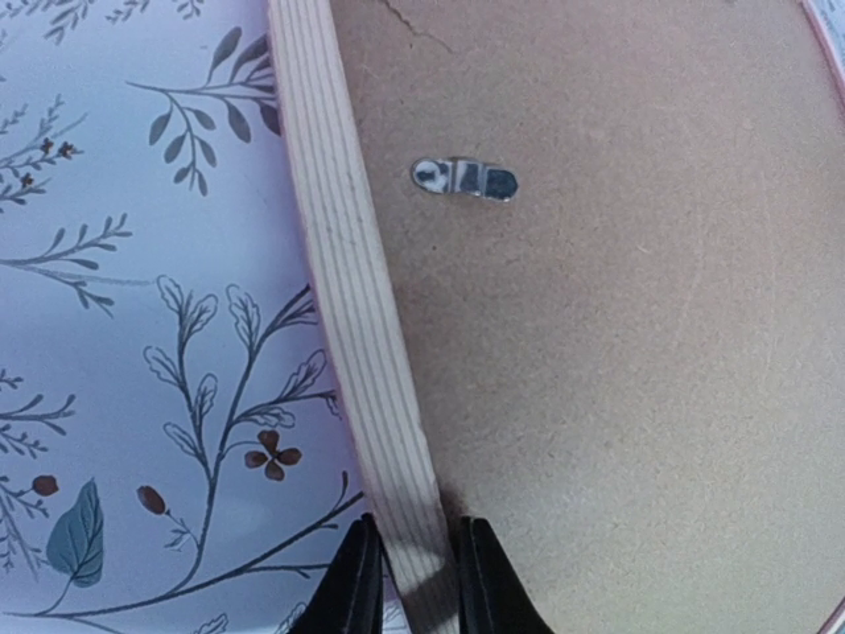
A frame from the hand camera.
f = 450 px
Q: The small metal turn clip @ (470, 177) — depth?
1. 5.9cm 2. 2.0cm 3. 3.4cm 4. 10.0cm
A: 4. 10.0cm
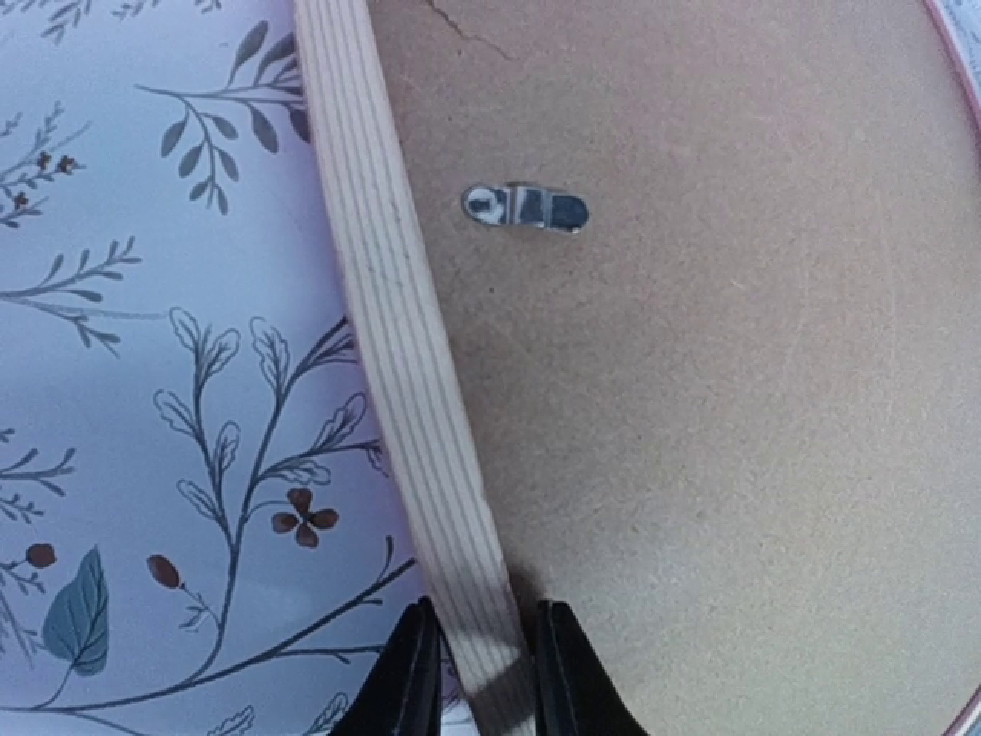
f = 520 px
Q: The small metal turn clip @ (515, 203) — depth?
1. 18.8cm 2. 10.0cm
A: 2. 10.0cm
